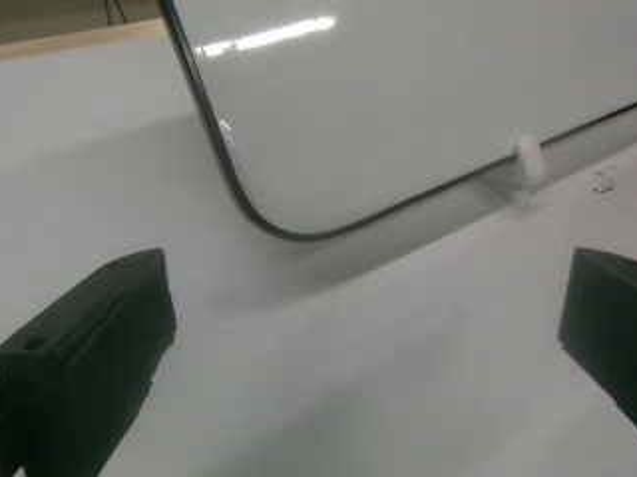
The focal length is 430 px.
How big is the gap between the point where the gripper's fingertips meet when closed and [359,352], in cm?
7.0

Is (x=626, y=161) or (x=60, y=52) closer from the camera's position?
(x=626, y=161)

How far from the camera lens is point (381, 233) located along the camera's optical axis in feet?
0.699

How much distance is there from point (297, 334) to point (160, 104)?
193 mm

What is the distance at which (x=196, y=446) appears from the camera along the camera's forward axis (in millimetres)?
149

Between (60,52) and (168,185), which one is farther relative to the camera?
(60,52)

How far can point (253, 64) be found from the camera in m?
0.114

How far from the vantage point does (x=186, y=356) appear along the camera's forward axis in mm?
170

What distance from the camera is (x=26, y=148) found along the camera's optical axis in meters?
0.253

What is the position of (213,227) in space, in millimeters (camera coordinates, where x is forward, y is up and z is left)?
(215, 5, 52)

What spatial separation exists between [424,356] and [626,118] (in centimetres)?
23.1

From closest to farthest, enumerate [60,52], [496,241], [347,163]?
[347,163] < [496,241] < [60,52]

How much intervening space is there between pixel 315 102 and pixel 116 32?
31.3 centimetres

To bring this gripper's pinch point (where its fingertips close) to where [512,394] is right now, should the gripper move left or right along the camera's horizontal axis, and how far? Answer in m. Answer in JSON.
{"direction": "right", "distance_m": 0.062}

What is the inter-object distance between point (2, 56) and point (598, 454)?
43.0 centimetres

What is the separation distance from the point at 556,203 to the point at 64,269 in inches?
9.64

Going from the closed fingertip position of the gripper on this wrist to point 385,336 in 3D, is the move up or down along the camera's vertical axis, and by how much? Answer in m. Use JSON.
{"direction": "down", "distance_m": 0.033}

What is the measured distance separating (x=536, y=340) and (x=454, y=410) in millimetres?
48

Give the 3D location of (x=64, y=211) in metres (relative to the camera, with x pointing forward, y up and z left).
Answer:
(0.221, 0.014, 0.130)

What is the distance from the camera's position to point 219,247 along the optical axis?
207mm

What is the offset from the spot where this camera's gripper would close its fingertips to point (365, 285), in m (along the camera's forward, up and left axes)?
(0.080, -0.013, -0.010)

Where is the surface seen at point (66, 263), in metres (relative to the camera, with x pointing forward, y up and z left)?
(0.200, -0.012, 0.116)

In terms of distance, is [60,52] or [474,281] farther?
[60,52]

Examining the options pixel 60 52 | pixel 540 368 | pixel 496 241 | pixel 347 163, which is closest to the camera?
pixel 347 163

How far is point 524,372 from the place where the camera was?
0.167m

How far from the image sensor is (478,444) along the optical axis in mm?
149

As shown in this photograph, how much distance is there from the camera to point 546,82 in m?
0.195
